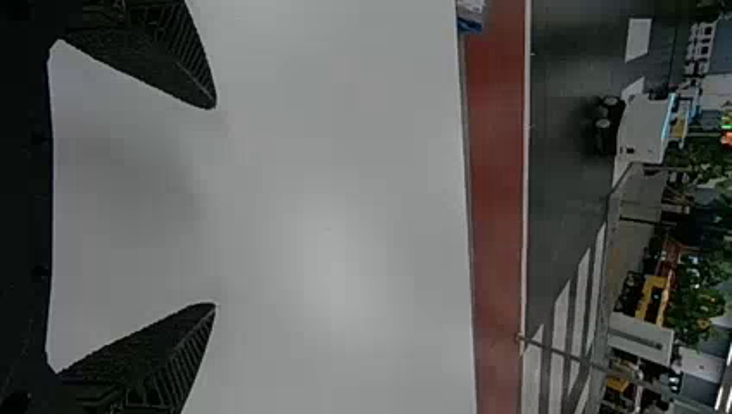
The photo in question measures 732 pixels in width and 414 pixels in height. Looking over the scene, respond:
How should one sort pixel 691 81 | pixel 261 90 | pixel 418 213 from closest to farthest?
pixel 261 90
pixel 418 213
pixel 691 81

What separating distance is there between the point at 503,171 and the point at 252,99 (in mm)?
2526

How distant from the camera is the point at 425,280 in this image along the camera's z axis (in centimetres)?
42.7

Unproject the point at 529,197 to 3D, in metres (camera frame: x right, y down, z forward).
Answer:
(1.291, -0.063, 2.957)

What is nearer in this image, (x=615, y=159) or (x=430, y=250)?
(x=430, y=250)

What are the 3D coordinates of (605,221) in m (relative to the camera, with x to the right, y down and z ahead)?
(3.438, 0.234, 5.342)

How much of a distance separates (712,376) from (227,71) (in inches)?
513.75

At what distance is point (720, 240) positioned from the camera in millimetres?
9059

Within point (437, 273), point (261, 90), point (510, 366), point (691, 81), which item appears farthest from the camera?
point (691, 81)

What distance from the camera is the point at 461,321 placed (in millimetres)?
510

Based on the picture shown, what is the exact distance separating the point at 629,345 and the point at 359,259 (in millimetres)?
7490

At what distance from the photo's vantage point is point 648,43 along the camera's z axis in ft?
19.925

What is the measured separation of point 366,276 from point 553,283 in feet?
13.012

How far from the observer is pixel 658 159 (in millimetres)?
3841

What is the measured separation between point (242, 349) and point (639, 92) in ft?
25.173

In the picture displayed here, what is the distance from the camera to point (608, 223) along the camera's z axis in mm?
5510

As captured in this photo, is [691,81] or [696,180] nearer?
[696,180]

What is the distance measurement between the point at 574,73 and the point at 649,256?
7892 millimetres

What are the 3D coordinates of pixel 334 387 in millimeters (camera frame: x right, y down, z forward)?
(-29, 164, 336)

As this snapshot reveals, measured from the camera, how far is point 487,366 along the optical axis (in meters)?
2.867

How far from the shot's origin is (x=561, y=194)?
360.0 cm

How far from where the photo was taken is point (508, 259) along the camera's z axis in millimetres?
2850

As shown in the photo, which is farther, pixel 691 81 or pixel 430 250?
pixel 691 81
